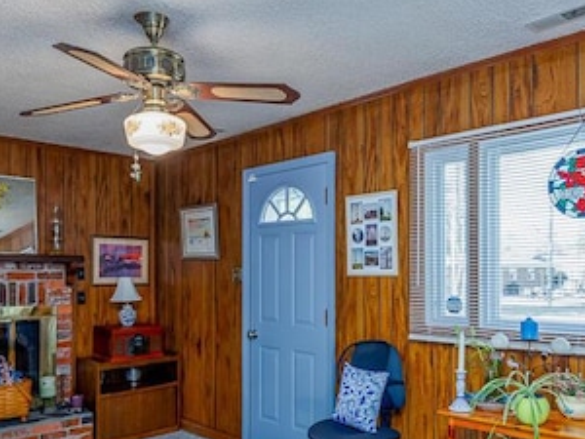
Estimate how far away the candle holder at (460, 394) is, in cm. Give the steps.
Edge pixels: (464, 370), (456, 413)
True size ≈ 21.0 cm
Size in the image = √((464 − 456)² + (413 − 370)²) = 44 px
Focal length ≈ 590 px
Depth = focal length × true size / size in the image = 590 × 21.0 / 44 = 281.6 cm
